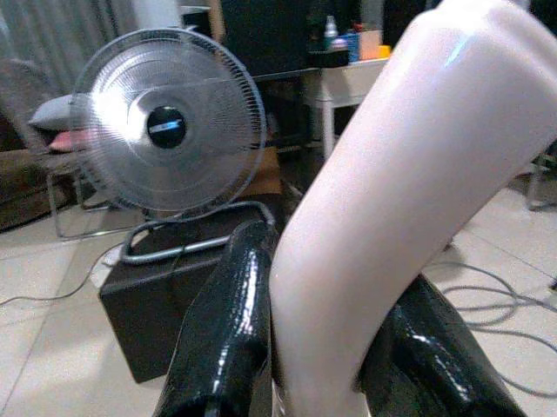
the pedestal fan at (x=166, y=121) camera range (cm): 75.6
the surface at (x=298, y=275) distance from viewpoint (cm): 6.1
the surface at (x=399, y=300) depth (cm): 6.2
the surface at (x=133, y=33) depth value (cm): 75.1
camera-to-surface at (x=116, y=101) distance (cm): 75.9
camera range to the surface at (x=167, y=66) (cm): 76.9
